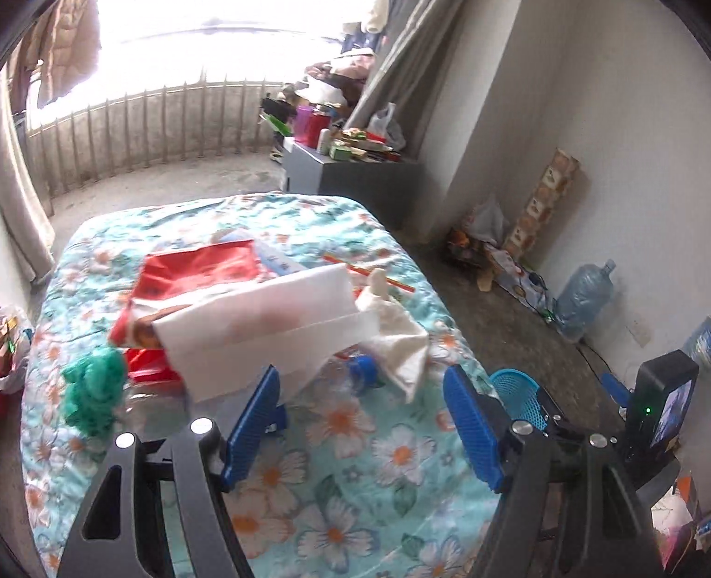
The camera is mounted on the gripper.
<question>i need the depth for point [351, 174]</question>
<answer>Looks like 107.3 centimeters.</answer>
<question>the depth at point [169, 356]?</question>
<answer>16.0 centimeters from the camera.</answer>
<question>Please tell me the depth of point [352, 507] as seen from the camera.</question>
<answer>It's 19.5 centimeters away.</answer>
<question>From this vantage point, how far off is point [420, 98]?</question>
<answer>123.4 centimeters.</answer>
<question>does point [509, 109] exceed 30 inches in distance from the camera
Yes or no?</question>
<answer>yes</answer>
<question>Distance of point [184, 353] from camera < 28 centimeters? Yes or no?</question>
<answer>yes</answer>
